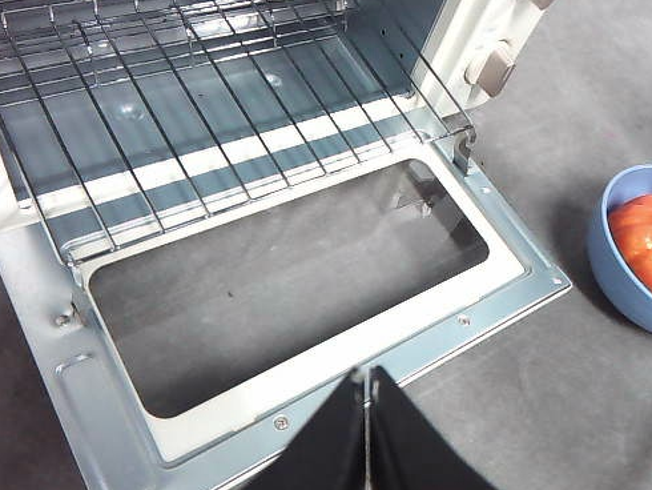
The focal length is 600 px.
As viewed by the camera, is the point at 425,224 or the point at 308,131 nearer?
the point at 308,131

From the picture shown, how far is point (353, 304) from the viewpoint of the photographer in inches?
15.18

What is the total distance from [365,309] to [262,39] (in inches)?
8.80

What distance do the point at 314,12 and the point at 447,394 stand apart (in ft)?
1.026

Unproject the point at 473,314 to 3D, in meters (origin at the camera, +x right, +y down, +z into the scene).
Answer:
(0.085, 0.041, 0.346)

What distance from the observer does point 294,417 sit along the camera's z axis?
297mm

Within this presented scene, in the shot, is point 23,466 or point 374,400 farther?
point 23,466

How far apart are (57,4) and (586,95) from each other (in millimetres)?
447

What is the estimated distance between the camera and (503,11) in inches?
14.91

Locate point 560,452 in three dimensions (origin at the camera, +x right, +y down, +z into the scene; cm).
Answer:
(14.3, 12.7, 36.3)

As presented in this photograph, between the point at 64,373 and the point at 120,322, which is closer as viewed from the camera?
the point at 64,373

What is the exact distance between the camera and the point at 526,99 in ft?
1.750

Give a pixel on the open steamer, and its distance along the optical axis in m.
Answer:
(266, 175), 0.376 m

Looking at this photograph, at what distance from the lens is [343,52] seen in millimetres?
476

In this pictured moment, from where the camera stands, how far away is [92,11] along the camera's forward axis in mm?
442

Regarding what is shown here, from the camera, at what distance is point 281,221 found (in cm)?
40.7

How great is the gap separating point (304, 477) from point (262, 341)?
0.922 ft

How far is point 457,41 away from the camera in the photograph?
0.391 metres
